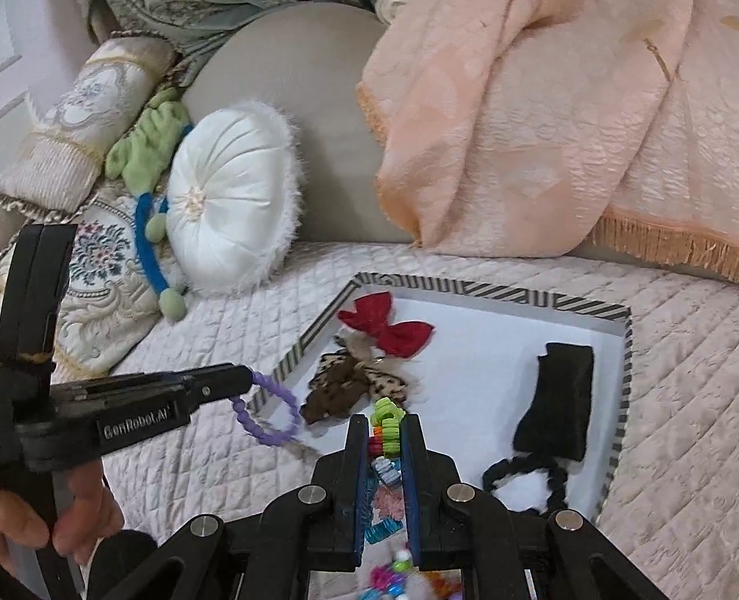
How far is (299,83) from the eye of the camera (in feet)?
1.719

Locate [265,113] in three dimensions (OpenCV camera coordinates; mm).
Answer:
(-187, -343, 552)

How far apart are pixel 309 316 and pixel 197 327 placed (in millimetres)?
258

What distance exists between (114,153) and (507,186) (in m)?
0.883

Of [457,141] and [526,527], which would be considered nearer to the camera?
[526,527]

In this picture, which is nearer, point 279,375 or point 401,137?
point 279,375

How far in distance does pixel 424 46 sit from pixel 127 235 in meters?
0.730

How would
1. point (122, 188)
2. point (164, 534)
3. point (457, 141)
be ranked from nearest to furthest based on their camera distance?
1. point (164, 534)
2. point (457, 141)
3. point (122, 188)

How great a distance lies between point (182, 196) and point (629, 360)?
76.0cm

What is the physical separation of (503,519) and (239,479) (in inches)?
12.61

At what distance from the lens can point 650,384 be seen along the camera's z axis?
23.0cm

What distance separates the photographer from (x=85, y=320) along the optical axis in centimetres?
56.4

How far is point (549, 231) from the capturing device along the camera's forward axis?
379 millimetres

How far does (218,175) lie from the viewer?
549mm

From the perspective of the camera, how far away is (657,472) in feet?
0.568

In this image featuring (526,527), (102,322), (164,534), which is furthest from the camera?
(102,322)

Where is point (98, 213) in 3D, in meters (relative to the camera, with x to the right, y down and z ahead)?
(-0.670, -0.237, 0.660)

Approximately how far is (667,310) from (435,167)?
328mm

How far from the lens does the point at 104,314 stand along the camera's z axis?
596 millimetres

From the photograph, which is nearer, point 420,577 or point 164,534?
point 420,577

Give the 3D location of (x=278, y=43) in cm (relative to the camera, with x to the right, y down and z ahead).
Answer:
(-16.7, -48.1, 50.6)

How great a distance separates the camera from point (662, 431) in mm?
195

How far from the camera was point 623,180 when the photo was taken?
0.288m
